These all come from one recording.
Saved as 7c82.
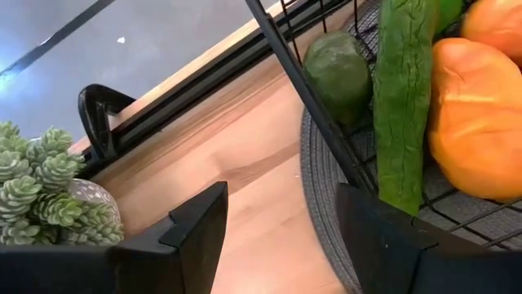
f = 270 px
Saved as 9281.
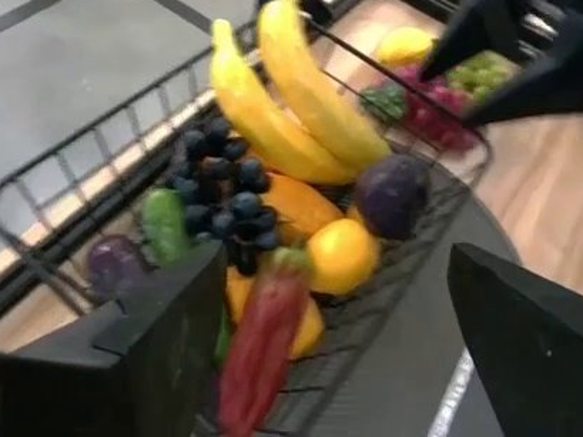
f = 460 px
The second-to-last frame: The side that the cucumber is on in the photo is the right.
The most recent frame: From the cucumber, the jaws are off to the right as seen in the photo.
